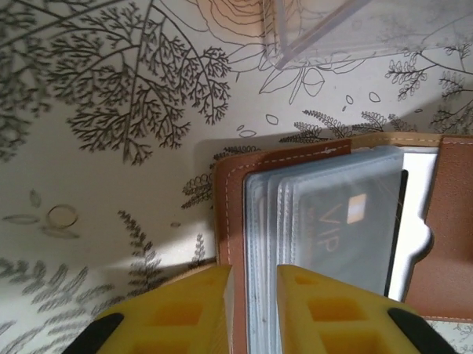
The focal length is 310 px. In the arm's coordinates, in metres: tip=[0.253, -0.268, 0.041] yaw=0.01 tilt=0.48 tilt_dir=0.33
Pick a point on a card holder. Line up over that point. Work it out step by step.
Card holder: at (229, 214)
Going straight down, the gripper lands at: (237, 255)
Gap right in the picture ≈ -0.002 m
Gap up in the picture ≈ 0.015 m
Picture right, in the arm's axes = (cos(yaw), sin(yaw)) = (cos(0.01), sin(0.01)) = (1.000, 0.010)
Picture up, in the arm's axes = (-sin(yaw), cos(yaw)) = (-0.010, 1.000)
Move = gap right · picture right + gap up · picture up = -0.002 · (1.000, 0.010) + 0.015 · (-0.010, 1.000) = (-0.002, 0.015) m
Goal = tip + move = (0.253, -0.268) + (-0.002, 0.015) = (0.251, -0.253) m
Length of the move = √((-0.002)² + 0.015²) = 0.015 m
Lined up before moving (within 0.02 m)? 0.015 < 0.02, so yes
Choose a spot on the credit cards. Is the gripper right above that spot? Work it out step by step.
Credit cards: at (349, 229)
Going straight down, the gripper lands at: (237, 255)
Gap right in the picture ≈ 0.043 m
Gap up in the picture ≈ 0.002 m
Picture right, in the arm's axes = (cos(yaw), sin(yaw)) = (cos(0.01), sin(0.01)) = (1.000, 0.010)
Picture up, in the arm's axes = (-sin(yaw), cos(yaw)) = (-0.010, 1.000)
Move = gap right · picture right + gap up · picture up = 0.043 · (1.000, 0.010) + 0.002 · (-0.010, 1.000) = (0.043, 0.002) m
Goal = tip + move = (0.253, -0.268) + (0.043, 0.002) = (0.296, -0.266) m
Length of the move = √(0.043² + 0.002²) = 0.043 m
Lined up (within 0.02 m)? 0.043 ≥ 0.02, so no
